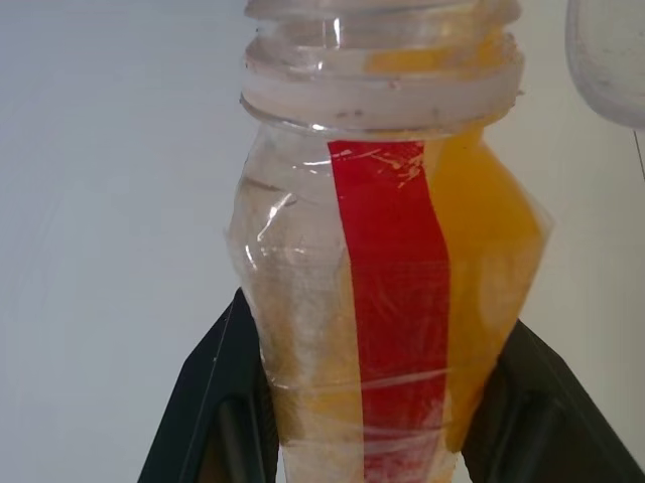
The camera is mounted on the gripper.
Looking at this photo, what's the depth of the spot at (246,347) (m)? 0.066 meters.
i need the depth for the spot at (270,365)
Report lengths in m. 0.065 meters.
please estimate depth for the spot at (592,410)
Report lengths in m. 0.066 meters.
